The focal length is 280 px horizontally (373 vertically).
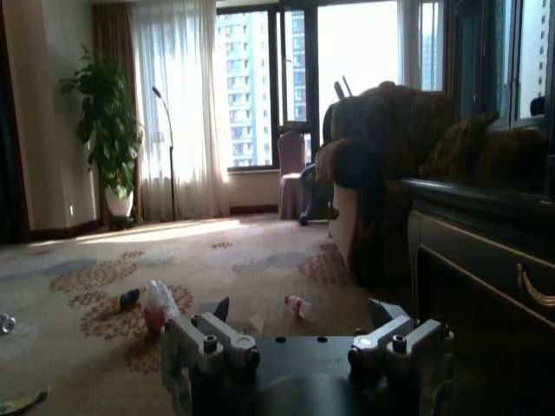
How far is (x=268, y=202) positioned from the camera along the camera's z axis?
4156 millimetres

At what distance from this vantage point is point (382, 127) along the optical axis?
6.860ft

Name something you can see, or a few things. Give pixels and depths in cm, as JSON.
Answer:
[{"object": "bag", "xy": [158, 304], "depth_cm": 128.1}, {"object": "bottle", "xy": [300, 306], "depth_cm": 135.0}]

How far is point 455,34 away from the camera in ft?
12.056

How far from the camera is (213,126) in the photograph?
403.5 centimetres

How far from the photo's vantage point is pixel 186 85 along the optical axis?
4.022 m

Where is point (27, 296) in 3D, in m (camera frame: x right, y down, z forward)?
(-1.606, 0.401, 1.778)

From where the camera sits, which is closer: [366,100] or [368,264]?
[368,264]

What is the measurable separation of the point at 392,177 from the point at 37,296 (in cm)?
244.2

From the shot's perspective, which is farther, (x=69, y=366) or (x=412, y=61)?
(x=412, y=61)

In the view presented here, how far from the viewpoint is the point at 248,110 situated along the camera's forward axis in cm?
419.1

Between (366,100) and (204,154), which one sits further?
(204,154)

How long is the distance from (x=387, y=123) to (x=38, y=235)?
3.839 m

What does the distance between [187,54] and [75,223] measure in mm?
2217

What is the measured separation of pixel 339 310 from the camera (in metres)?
1.415

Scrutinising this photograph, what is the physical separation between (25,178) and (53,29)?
4.296 ft

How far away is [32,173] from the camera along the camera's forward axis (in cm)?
319.6

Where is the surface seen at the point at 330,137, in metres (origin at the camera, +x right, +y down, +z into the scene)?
(0.412, -0.461, 2.294)
